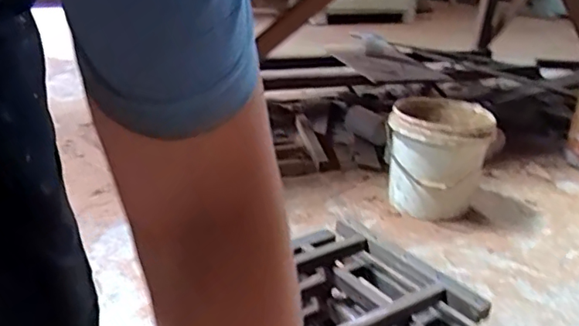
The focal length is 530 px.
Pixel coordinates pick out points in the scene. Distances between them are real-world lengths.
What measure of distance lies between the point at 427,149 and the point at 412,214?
0.179 meters

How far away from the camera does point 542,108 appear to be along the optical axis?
88.11 inches

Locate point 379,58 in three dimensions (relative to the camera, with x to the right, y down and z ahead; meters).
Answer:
(0.357, -0.411, 2.139)

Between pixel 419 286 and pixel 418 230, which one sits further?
pixel 418 230

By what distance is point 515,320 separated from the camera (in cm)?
103.0

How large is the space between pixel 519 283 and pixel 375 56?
122.0cm

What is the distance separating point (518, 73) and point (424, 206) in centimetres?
133.2

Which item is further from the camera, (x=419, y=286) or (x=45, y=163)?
(x=419, y=286)

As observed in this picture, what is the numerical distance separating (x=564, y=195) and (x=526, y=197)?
12.3 centimetres

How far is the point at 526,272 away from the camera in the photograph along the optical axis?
46.90 inches

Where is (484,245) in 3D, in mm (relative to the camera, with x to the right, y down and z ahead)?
(478, 203, 1284)

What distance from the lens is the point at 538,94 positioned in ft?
7.528

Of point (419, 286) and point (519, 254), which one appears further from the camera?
point (519, 254)

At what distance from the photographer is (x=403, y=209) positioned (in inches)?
55.17

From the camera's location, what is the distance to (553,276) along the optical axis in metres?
1.178

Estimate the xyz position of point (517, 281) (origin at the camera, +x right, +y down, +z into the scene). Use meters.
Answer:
(0.506, 0.262, 1.154)

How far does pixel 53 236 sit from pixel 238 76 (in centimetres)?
28.9

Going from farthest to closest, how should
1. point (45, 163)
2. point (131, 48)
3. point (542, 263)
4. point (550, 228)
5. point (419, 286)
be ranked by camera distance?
point (550, 228) > point (542, 263) > point (419, 286) > point (45, 163) > point (131, 48)

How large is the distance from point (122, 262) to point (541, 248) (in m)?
1.013

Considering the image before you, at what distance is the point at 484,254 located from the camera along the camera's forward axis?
125.7 centimetres

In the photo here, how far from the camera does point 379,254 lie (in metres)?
0.928

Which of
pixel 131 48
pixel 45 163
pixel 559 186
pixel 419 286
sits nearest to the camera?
pixel 131 48

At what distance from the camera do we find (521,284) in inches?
44.85
